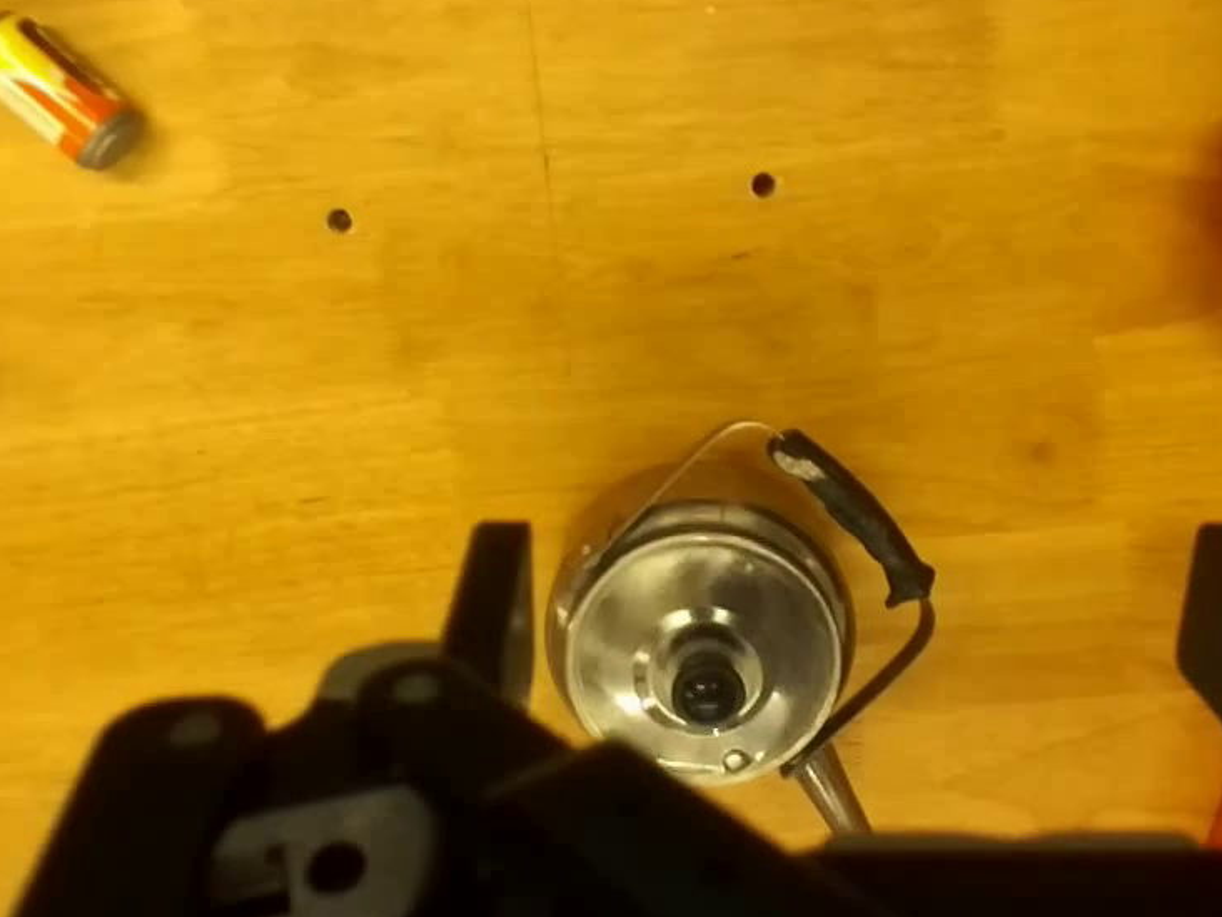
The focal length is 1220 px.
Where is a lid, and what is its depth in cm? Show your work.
Location: (708, 635)
Endpoints: (583, 575), (835, 698)
Size in the image = sqrt((835 - 583)**2 + (698 - 575)**2) = 280 px
True size ~ 9.7 cm
Distance from the camera = focal length * true size / size in the image = 1220 * 9.7 / 280 = 42.3 cm
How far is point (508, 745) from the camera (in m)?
0.106
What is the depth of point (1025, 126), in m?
0.448
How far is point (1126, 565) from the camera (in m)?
0.492
